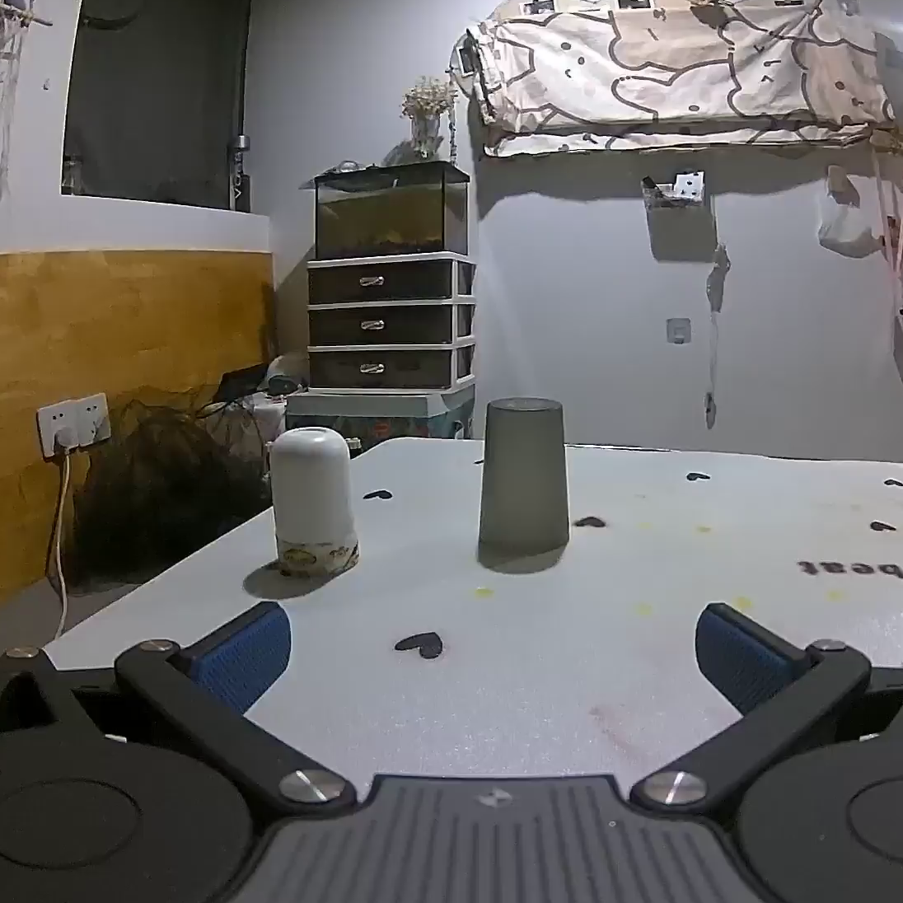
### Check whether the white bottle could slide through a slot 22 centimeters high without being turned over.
Yes

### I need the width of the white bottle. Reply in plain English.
Best guess: 5.7 centimeters.

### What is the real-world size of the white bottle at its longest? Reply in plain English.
Somewhere around 10.7 centimeters.

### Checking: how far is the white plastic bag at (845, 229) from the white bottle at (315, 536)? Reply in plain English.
That's roughly 125.5 centimeters.

